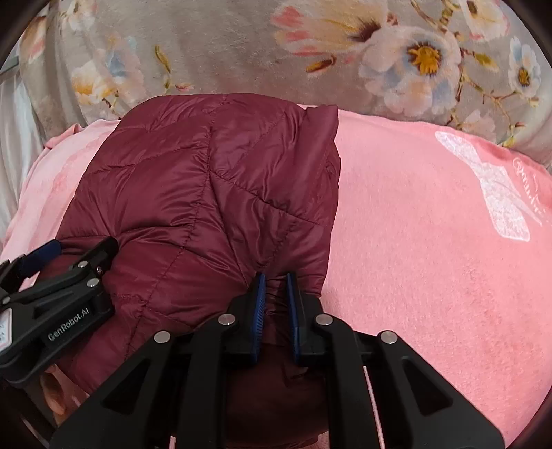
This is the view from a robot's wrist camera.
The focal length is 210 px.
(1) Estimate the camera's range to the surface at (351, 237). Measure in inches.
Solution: From the lens, the surface at (351, 237) is about 6.4 inches away.
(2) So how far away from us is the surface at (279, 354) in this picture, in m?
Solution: Along the camera's viewing axis, the surface at (279, 354) is 0.090 meters out.
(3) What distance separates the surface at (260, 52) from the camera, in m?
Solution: The surface at (260, 52) sits 0.253 meters from the camera.
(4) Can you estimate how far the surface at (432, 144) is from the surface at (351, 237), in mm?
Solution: Between the surface at (351, 237) and the surface at (432, 144), the distance is 277 millimeters.
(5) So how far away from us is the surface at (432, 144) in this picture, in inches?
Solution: The surface at (432, 144) sits 10.7 inches from the camera.
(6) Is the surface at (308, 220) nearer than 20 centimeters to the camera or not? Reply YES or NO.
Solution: YES.
